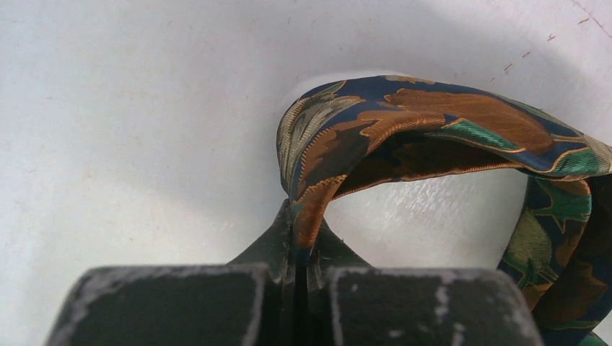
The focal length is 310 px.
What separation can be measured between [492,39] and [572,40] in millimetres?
50

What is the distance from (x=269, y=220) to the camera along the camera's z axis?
0.526ft

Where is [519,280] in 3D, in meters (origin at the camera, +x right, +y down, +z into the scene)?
(0.137, 0.070, 0.200)

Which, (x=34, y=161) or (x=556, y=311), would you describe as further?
(x=556, y=311)

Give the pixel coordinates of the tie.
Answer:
(434, 122)

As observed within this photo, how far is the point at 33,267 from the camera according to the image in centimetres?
14.1

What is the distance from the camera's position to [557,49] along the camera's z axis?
6.42 inches

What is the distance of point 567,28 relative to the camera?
0.525ft

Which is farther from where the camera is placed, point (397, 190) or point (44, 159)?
point (397, 190)

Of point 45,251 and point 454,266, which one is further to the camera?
point 454,266

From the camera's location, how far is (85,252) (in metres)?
0.14

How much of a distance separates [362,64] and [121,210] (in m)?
0.13

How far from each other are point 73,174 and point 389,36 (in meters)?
0.15

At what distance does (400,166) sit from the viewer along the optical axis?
133mm

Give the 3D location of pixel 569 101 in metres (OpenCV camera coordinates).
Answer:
(0.150, -0.041, 0.177)

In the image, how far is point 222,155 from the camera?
0.470 ft

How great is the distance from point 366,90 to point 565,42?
11.7 cm

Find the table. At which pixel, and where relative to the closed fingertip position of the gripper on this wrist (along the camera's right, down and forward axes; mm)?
(129,108), offset (-71, -45, -22)

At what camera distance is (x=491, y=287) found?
33 mm
